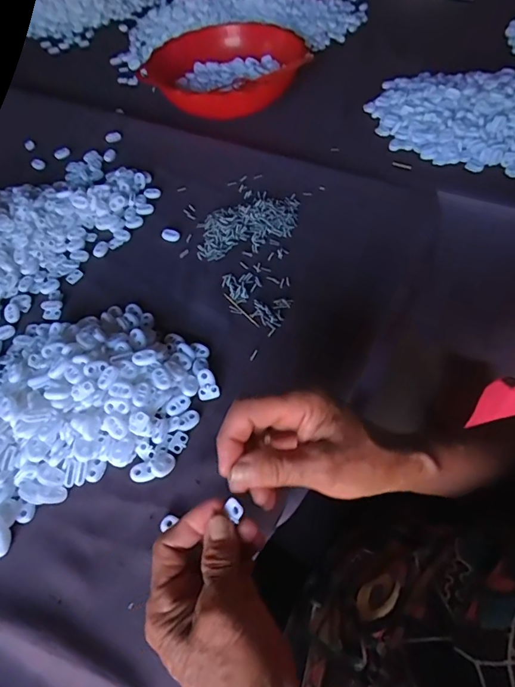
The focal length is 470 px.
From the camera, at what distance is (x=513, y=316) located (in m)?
0.64

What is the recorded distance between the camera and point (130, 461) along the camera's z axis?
1.289ft

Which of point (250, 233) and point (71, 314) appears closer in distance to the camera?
point (71, 314)

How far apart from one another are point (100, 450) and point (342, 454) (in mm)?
214

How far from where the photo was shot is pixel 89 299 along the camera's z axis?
50.2 centimetres

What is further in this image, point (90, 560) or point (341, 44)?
point (341, 44)

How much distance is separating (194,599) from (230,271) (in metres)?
0.34

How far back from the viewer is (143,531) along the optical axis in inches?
14.22

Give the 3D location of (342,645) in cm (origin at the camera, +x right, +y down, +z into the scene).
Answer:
(5.5, 19.5, 30.2)

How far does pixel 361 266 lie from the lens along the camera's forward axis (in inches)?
22.83

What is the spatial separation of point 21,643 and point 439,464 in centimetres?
30.6

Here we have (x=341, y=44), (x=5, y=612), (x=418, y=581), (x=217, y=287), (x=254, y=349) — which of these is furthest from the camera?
(x=341, y=44)

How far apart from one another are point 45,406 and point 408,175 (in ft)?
1.70

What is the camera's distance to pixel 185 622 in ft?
0.81

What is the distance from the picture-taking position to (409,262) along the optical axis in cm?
59.9

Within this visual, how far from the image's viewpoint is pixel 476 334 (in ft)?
2.21

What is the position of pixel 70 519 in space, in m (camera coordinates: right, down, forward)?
(-0.147, 0.139, 0.369)

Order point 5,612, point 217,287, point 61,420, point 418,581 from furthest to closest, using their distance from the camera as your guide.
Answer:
point 217,287
point 61,420
point 5,612
point 418,581

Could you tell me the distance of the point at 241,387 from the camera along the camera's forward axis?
0.43 metres

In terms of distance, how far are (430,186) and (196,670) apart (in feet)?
1.88

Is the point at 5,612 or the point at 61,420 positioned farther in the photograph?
the point at 61,420

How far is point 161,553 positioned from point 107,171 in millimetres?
549

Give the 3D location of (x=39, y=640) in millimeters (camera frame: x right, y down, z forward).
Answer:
(-149, 203, 320)
